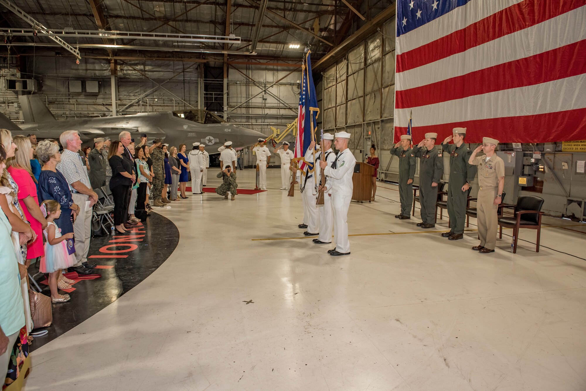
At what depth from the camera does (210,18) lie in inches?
754

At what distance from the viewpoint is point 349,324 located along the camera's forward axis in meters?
2.89

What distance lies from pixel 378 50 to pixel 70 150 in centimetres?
1554

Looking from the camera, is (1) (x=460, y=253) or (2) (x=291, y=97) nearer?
(1) (x=460, y=253)

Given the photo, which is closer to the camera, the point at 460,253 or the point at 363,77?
the point at 460,253

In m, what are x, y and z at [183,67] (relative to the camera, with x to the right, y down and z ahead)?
(-7.22, -8.49, 23.03)

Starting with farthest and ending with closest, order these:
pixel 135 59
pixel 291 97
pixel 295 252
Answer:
pixel 291 97 > pixel 135 59 > pixel 295 252

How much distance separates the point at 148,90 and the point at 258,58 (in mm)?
7624

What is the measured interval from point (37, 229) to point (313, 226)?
398cm

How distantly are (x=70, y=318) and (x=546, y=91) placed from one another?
6990 mm

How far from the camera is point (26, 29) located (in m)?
13.4

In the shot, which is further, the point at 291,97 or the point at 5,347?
the point at 291,97

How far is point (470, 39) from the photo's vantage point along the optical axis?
680cm

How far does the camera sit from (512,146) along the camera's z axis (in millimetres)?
8297

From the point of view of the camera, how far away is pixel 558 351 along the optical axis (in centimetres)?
255

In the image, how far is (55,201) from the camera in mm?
3062

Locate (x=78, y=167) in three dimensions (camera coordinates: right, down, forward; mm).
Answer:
(-2435, -320, 3955)

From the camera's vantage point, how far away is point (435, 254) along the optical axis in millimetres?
4930

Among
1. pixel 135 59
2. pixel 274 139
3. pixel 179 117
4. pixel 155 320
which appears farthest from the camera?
pixel 135 59

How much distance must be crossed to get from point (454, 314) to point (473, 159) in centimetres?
311

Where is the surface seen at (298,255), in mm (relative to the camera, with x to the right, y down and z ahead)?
(79, 828, 4820)

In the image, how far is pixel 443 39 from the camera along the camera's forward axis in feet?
24.5

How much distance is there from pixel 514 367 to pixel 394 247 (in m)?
2.90
